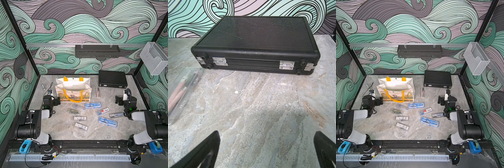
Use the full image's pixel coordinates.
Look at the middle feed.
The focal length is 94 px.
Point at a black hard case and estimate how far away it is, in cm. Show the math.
Pixel: (255, 43)
Endpoints: (193, 44), (317, 46)
Span in pixels = sqrt((317 - 193)^2 + (46 - 44)^2) = 124 px
Physical span ≈ 30.0 cm
Distance from the camera = focal length * physical span / span in pixels = 94 * 30.0 / 124 = 22.7 cm
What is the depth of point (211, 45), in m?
0.233
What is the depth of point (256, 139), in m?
0.162
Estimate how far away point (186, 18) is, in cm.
37.3
